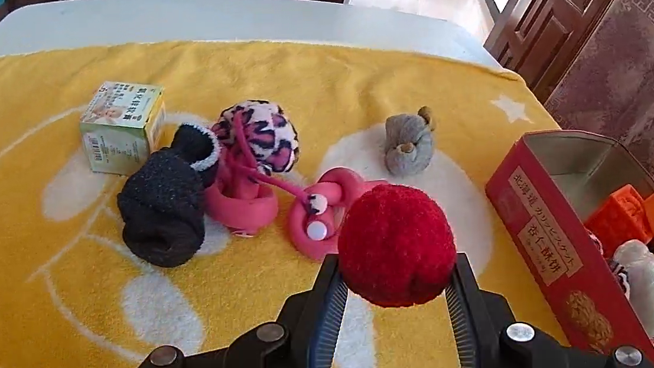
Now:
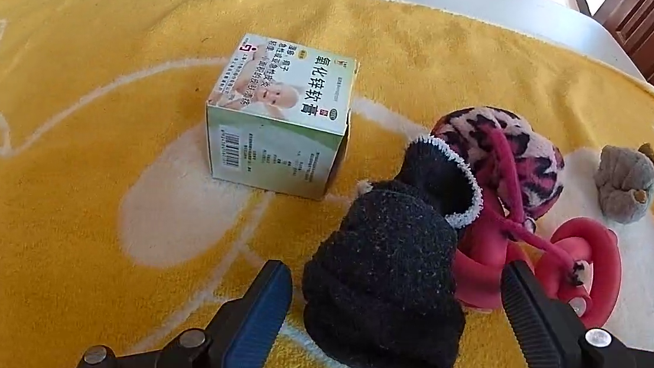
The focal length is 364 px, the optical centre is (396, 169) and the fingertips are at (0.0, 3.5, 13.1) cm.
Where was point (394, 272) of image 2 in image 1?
[147, 187]
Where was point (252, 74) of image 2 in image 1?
[103, 103]
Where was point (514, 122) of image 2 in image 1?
[257, 105]
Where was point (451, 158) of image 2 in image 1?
[204, 132]
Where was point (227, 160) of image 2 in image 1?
[96, 157]
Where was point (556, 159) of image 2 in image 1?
[274, 121]
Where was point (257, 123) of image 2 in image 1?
[102, 128]
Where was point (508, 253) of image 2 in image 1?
[260, 193]
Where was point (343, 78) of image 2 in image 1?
[151, 98]
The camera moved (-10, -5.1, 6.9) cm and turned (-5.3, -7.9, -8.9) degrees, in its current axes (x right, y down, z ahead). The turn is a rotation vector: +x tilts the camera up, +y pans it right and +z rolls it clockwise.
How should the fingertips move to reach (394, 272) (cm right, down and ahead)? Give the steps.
In image 1: (147, 187)
Lens distortion: too large to triangulate
Depth ≈ 9.7 cm
Right of the camera = (x − centre x) × depth / focal length = (394 − 396) × 9.7 / 364 = -0.1 cm
Down from the camera = (y − centre y) × depth / focal length = (272 − 169) × 9.7 / 364 = 2.7 cm
Offset = (right, down, depth) − fingertips = (-0.1, 2.7, 9.7) − (0.0, 3.5, 13.1) = (-0.1, -0.8, -3.4) cm
Is that point where the fingertips would close? maybe
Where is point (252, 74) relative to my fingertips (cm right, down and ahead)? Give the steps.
In image 1: (103, 103)
Lens distortion: too large to triangulate
Depth ≈ 12.2 cm
Right of the camera ≈ -5.2 cm
Down from the camera ≈ -3.5 cm
Offset = (right, down, depth) − fingertips = (-5.2, -3.5, 12.2) − (0.0, 3.5, 13.1) = (-5.2, -7.0, -0.9) cm
Is that point where the fingertips would close? no
